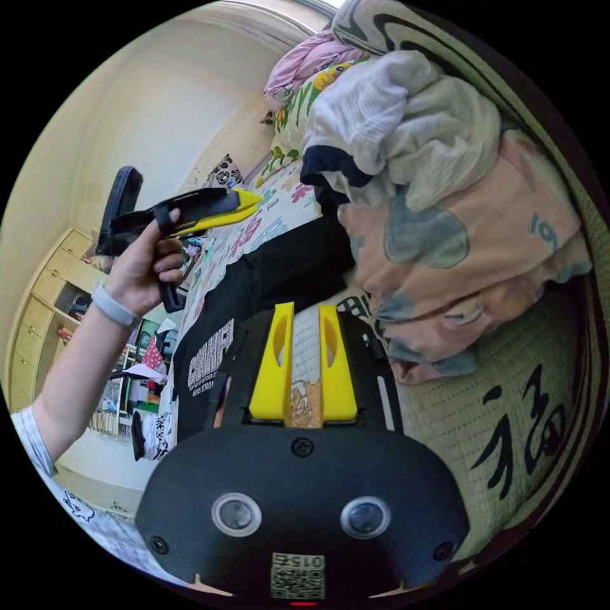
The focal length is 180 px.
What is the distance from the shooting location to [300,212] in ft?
1.284

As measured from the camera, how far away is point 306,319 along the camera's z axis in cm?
24.7

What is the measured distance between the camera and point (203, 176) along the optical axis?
53.99 inches

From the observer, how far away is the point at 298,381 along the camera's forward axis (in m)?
0.214

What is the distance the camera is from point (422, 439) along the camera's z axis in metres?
0.108

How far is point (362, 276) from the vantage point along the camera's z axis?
0.175 meters

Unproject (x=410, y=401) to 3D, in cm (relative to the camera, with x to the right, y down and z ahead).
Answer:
(9.2, 8.0, 13.0)

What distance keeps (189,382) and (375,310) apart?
2.003ft

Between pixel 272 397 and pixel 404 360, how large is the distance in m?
0.126

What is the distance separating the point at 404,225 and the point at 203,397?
20.30 inches

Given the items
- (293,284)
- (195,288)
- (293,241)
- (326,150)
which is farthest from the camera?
(195,288)

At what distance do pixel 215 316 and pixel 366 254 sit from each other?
0.463 m

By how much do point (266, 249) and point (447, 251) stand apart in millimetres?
365

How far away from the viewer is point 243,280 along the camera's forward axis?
428 mm

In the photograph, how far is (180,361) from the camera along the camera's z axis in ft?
2.041

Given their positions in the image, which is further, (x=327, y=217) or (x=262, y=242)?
(x=262, y=242)

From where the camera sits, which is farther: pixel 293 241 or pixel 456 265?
pixel 293 241

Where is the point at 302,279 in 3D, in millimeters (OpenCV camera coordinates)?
(-4, -43, 243)

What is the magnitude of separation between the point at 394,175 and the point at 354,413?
0.434ft

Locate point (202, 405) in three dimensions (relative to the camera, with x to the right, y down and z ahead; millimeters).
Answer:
(-266, 243, 378)

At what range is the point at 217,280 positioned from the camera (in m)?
0.648

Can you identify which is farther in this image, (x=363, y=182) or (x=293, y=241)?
(x=293, y=241)

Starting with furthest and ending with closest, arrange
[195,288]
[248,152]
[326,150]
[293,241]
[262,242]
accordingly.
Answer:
[248,152] > [195,288] > [262,242] > [293,241] > [326,150]
